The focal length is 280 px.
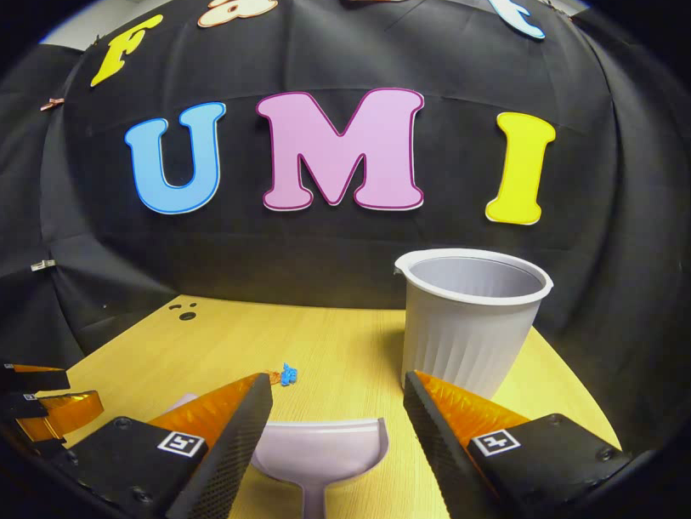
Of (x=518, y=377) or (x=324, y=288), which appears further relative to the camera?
(x=324, y=288)

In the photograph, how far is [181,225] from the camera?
634 mm

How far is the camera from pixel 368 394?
0.420 meters

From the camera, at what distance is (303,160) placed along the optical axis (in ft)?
1.887

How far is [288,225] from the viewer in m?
0.635

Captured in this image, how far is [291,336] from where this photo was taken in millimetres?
590

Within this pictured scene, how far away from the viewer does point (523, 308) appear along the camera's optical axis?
279 millimetres

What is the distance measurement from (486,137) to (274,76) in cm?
53.2

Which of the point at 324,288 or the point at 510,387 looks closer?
the point at 510,387

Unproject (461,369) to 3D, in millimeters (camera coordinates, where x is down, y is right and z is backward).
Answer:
(167, 157, -316)

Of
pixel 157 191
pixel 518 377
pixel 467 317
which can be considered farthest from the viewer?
pixel 157 191

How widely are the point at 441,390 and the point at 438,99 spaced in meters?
0.655

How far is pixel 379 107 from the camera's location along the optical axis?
52.0cm

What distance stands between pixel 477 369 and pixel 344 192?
480 millimetres

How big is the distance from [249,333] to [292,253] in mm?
244

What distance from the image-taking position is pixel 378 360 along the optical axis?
0.517 m

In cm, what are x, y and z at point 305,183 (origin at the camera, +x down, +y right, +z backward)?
(-19.7, -9.0, -59.5)

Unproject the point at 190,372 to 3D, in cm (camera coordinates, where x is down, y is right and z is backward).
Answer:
(25.0, -30.0, -42.7)

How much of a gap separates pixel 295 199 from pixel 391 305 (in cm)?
39.0

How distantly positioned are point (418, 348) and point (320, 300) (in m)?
0.395

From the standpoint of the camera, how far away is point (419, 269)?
1.404 ft

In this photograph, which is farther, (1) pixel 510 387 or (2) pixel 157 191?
(2) pixel 157 191

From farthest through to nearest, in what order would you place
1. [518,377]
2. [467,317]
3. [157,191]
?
1. [157,191]
2. [518,377]
3. [467,317]
